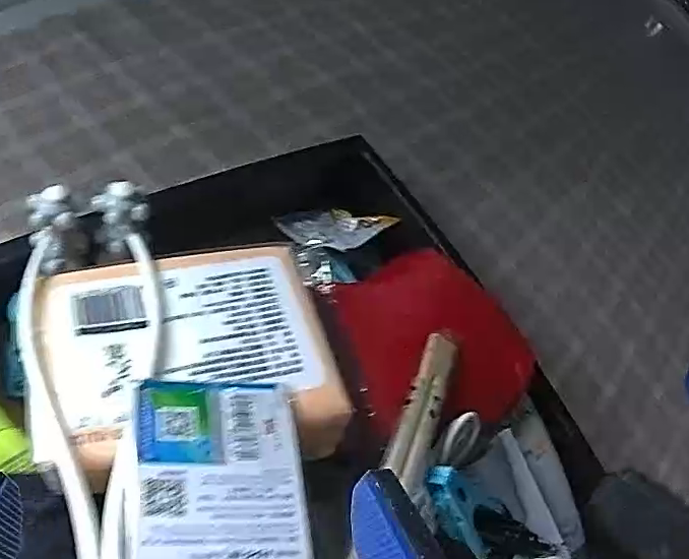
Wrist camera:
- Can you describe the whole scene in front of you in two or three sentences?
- I'm looking down at an open black container crowded with mixed items, resting on a grey surface with a checked pattern. Inside are a peach box with a printed white label, a white package with QR codes, white cords with metallic-looking ends and a flat red item. A wooden-looking stick and some light blue items are towards the right.
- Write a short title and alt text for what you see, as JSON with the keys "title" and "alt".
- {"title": "Cluttered black bin", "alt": "An open black container on a grey patterned surface, filled with a labelled box, printed packaging, white cords and other small items."}
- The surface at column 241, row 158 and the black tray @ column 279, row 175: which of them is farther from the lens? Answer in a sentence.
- Comparing the surface at column 241, row 158 with the black tray @ column 279, row 175, the object at greater depth is the surface at column 241, row 158.
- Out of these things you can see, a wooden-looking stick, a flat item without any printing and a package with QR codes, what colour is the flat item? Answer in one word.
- Red
